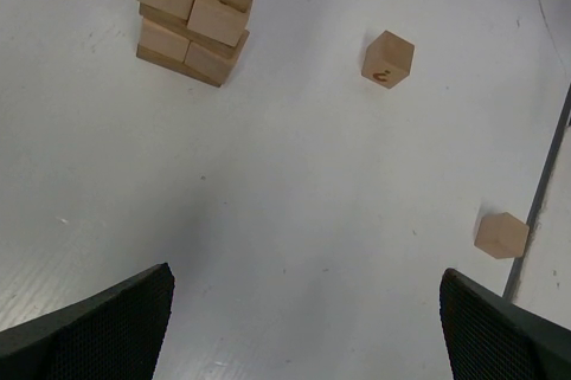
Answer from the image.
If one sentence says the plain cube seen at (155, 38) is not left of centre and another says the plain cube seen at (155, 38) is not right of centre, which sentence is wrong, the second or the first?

the first

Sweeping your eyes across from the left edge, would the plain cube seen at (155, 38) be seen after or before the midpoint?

before

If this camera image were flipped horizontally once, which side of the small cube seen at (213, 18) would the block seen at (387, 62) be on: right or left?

left

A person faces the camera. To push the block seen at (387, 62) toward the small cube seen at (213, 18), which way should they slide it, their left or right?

right

